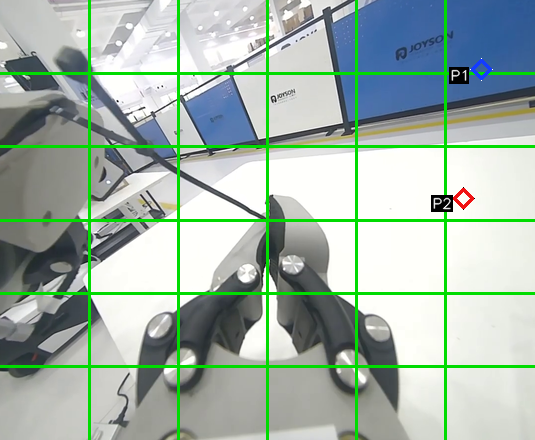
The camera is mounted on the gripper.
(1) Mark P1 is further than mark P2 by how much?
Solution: 86.5 cm farther.
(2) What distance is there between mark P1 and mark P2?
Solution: My estimate is 156.9 cm.
